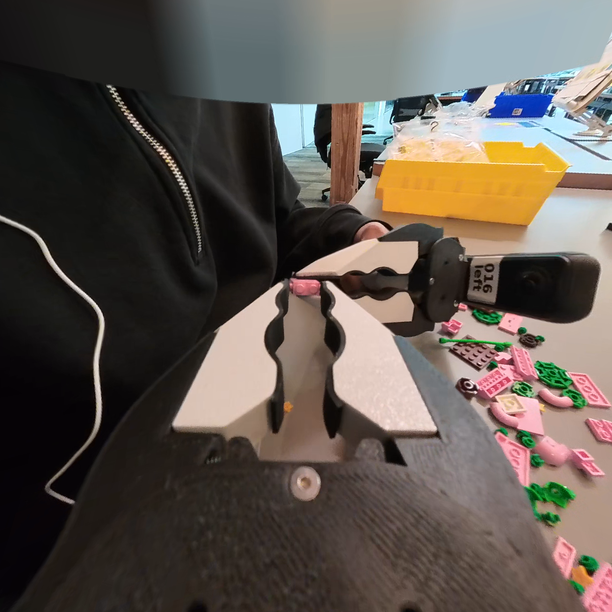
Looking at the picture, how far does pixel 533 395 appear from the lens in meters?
0.220

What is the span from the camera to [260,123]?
259mm

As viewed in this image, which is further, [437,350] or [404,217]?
[404,217]

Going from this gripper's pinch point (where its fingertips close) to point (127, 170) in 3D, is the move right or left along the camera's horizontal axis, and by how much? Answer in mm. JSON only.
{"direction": "left", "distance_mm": 109}

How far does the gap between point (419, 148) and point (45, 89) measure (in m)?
0.644

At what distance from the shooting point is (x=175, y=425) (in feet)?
0.210

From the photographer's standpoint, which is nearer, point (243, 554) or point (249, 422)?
point (243, 554)

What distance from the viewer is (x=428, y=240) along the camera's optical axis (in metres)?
0.206

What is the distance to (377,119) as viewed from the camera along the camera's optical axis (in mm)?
3657

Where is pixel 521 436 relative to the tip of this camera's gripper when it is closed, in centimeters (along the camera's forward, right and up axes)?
(4.3, 16.5, -11.4)

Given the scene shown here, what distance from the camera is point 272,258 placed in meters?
0.305

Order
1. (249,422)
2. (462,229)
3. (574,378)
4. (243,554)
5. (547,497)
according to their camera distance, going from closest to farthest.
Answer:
(243,554)
(249,422)
(547,497)
(574,378)
(462,229)

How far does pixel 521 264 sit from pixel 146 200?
0.258m

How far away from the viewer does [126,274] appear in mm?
161

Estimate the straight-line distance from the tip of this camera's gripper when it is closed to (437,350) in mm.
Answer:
187

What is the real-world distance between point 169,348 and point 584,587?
0.927 feet

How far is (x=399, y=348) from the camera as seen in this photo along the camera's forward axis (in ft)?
0.289

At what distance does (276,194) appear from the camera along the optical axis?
0.336 metres

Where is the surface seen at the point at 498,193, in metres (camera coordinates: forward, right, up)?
(0.451, 0.338, 0.198)

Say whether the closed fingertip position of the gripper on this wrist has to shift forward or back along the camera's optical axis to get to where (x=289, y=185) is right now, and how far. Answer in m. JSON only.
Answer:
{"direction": "forward", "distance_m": 0.216}

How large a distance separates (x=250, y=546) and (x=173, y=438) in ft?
0.101

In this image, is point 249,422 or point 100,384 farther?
point 100,384

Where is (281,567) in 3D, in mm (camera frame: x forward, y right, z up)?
(40, -4, -41)

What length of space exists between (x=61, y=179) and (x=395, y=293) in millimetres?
212

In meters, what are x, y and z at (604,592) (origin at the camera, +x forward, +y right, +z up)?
(0.133, 0.154, -0.148)

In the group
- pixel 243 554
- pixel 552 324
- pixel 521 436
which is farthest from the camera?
pixel 552 324
